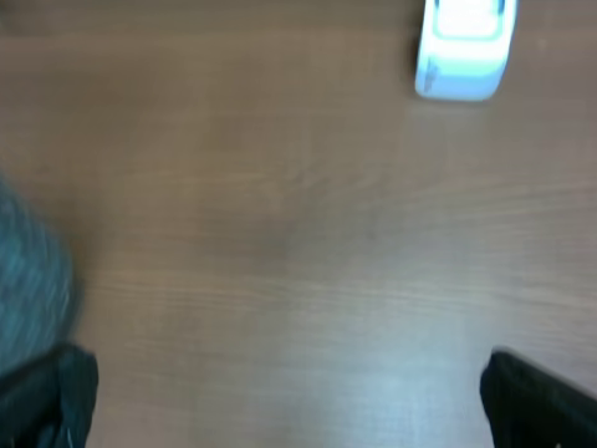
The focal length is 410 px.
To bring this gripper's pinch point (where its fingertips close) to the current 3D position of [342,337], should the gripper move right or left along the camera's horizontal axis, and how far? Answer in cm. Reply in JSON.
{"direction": "right", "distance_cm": 4.0}

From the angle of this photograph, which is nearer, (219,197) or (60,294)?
(60,294)

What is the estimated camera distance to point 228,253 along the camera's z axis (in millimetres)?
375

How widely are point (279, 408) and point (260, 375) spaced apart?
29 mm

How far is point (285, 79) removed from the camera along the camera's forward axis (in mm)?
477

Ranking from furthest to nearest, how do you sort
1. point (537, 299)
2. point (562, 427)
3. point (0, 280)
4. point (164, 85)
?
point (164, 85) → point (537, 299) → point (0, 280) → point (562, 427)

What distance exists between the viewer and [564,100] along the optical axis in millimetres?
435

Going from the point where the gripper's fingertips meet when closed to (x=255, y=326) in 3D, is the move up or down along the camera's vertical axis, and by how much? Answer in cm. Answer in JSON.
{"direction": "down", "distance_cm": 5.3}

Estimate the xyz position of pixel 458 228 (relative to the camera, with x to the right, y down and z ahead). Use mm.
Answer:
(146, 4, 373)

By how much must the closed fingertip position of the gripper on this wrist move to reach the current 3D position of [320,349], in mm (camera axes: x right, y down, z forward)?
(22, 68, 235)

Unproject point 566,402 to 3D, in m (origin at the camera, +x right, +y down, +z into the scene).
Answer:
(0.046, 0.031, 0.070)

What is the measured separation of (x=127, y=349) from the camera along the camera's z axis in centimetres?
33.8

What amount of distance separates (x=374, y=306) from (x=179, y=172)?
24.0cm

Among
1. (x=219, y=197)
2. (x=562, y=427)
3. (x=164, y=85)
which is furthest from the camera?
(x=164, y=85)

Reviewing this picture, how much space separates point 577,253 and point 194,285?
13.28 inches

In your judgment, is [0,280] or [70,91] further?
[70,91]

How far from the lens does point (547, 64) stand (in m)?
0.462

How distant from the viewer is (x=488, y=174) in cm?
39.8

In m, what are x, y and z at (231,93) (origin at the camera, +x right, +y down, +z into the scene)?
(-0.078, -0.152, 0.472)

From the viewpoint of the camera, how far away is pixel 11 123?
0.472 meters

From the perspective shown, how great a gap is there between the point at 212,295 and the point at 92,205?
0.548 feet

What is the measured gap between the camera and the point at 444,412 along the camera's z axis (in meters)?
0.303

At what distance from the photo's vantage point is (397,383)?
0.314 m

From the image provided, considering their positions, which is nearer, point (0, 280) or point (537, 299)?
point (0, 280)

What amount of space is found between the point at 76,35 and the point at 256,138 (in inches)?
12.98

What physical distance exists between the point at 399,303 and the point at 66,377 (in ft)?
0.968

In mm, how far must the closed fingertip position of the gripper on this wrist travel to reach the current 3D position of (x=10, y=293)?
245
